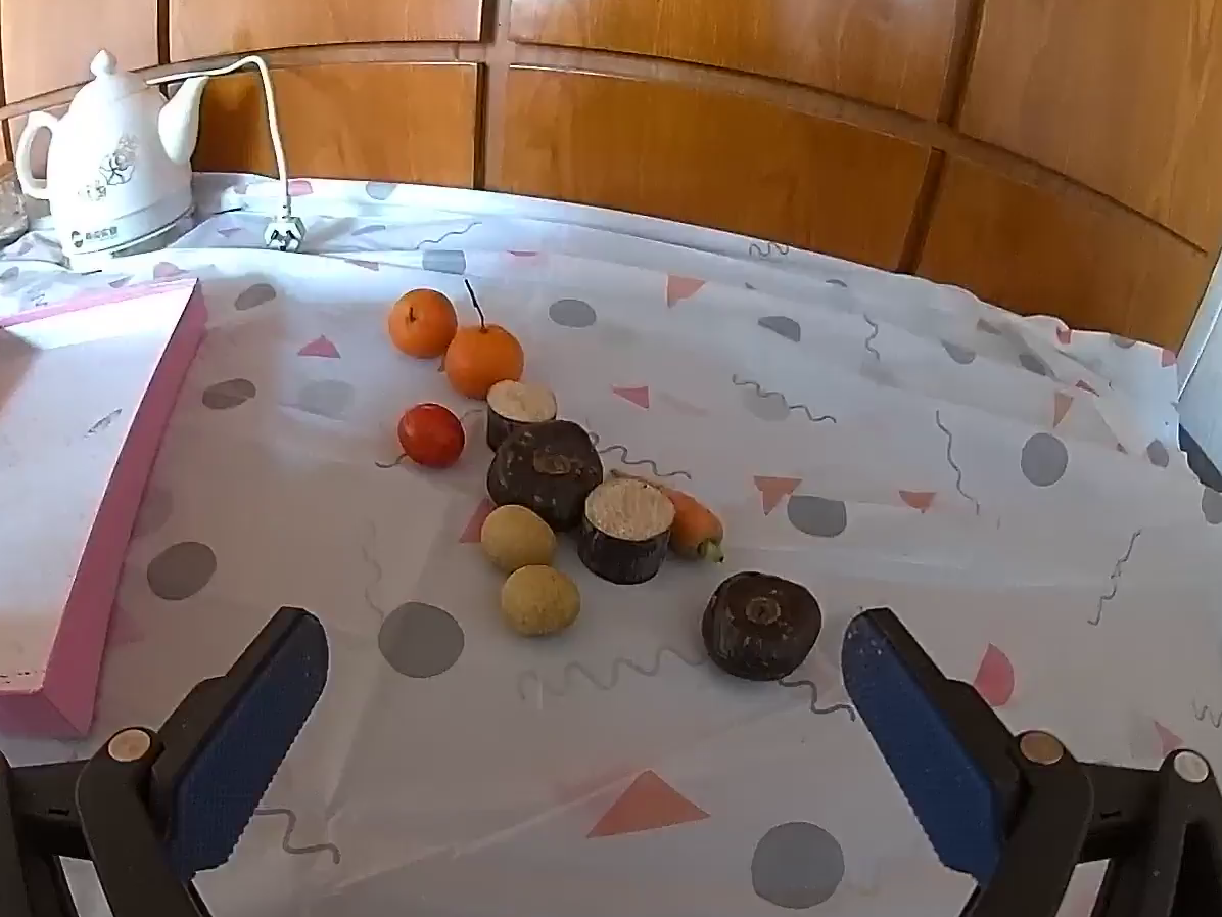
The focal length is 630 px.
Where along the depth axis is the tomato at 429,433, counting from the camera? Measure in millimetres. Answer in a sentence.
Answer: It's 268 millimetres away.
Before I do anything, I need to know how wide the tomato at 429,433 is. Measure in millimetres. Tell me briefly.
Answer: Something like 30 millimetres.
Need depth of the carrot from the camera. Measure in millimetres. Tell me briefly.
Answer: Roughly 244 millimetres from the viewpoint.
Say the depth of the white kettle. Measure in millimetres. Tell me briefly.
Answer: Maybe 387 millimetres.
